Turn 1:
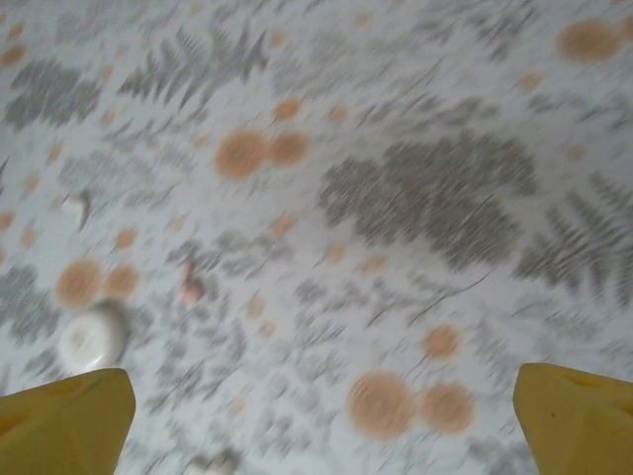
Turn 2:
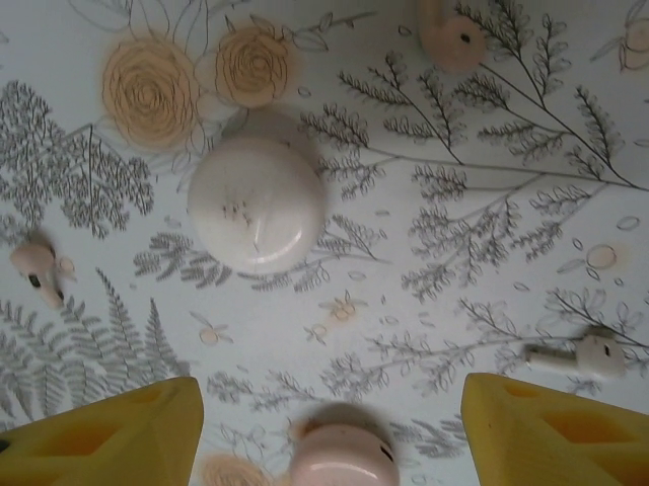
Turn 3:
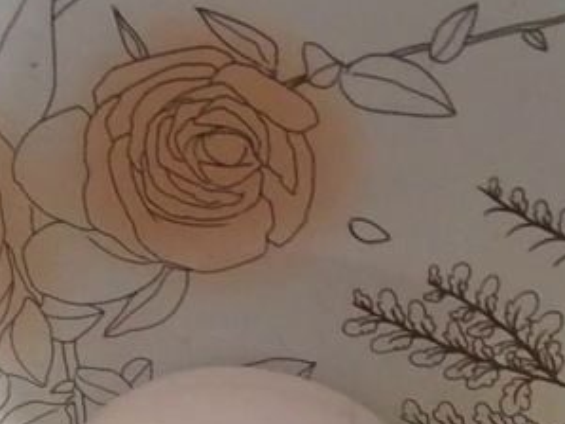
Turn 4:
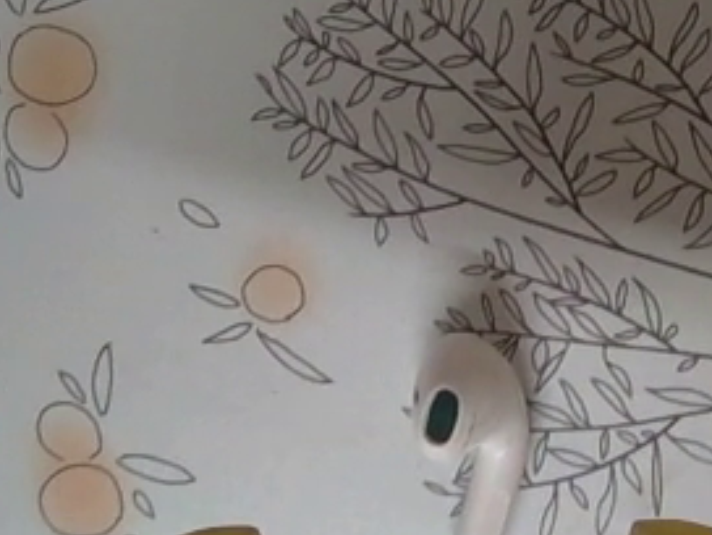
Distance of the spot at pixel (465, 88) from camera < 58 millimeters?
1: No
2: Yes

1

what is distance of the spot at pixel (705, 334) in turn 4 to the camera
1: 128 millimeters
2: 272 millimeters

1

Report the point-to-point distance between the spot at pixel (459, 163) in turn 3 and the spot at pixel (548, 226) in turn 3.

12 millimeters

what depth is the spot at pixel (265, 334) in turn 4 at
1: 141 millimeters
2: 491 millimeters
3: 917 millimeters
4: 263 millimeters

1

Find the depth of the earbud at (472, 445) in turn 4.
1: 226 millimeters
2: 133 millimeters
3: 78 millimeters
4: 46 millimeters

2

